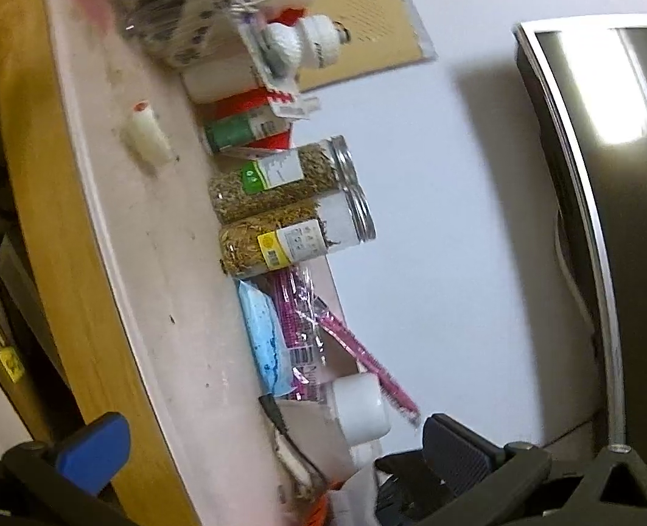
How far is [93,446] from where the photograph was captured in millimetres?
96

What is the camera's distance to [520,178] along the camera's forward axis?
60.9cm

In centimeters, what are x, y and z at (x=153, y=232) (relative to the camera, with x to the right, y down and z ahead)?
(-10.9, -2.1, 27.7)

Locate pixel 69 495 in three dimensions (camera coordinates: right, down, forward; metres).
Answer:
(-0.043, 0.039, 0.061)

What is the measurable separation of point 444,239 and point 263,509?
0.434m

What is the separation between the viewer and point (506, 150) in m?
0.608

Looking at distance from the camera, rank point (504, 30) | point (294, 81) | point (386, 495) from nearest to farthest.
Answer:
point (386, 495), point (294, 81), point (504, 30)

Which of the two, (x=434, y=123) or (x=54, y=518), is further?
(x=434, y=123)

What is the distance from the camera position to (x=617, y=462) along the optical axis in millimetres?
73

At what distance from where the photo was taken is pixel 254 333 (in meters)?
0.429

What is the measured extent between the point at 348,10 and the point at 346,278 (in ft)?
1.268

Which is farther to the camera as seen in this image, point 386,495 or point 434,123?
point 434,123

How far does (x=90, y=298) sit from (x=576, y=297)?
2.068ft

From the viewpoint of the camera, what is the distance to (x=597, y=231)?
51.1 cm

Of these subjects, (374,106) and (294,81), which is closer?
(294,81)

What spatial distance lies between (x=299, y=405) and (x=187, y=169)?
244mm

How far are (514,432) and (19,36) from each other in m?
0.756

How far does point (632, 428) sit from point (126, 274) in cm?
67.8

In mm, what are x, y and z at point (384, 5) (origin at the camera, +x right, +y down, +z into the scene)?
(96, -373, 577)

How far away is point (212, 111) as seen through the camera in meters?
0.519

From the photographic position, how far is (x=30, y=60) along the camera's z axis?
0.210 metres

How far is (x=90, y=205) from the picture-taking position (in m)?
0.214

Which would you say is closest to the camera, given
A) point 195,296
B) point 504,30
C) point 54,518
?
point 54,518
